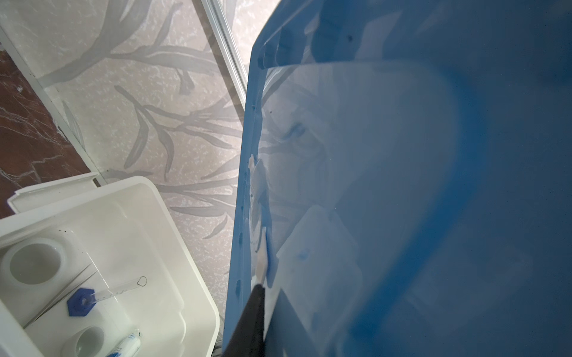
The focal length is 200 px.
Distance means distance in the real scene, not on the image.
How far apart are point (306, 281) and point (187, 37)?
0.49m

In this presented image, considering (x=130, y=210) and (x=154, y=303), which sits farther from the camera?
(x=154, y=303)

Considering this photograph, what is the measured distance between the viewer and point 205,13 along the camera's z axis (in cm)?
39.3

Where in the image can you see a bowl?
(33, 262)

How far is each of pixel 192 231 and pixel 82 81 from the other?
0.40 metres

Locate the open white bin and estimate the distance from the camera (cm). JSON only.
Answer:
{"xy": [173, 235], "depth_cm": 38.4}

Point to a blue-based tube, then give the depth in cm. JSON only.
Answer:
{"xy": [92, 298], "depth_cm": 36.1}

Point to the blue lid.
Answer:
(402, 155)

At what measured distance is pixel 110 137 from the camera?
46.5 cm

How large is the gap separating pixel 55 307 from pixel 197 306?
0.22 metres

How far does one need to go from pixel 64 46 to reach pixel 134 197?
333 mm

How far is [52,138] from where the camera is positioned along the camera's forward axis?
15.57 inches

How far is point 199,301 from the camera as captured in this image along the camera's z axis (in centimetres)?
41.4

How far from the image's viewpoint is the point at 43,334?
29.5cm

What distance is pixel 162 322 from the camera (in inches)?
16.48

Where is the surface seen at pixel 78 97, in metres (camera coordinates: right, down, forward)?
(-0.434, -0.169, 0.436)

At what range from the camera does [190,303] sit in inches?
16.36

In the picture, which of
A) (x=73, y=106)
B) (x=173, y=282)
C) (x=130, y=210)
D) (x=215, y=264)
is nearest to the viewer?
(x=130, y=210)

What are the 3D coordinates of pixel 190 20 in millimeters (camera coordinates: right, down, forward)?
(-174, -295, 397)

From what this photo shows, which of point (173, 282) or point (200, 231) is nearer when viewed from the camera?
point (173, 282)

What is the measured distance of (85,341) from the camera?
326mm
